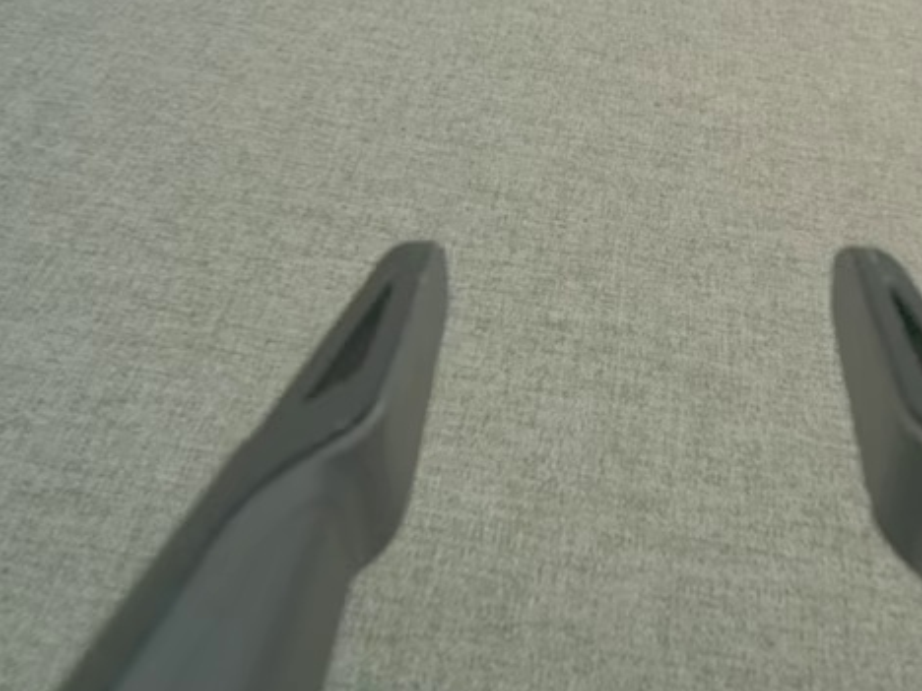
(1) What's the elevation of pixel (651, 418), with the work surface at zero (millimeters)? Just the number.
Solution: 0
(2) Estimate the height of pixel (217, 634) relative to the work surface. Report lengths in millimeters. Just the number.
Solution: 101
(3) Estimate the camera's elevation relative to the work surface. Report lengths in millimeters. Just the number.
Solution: 169
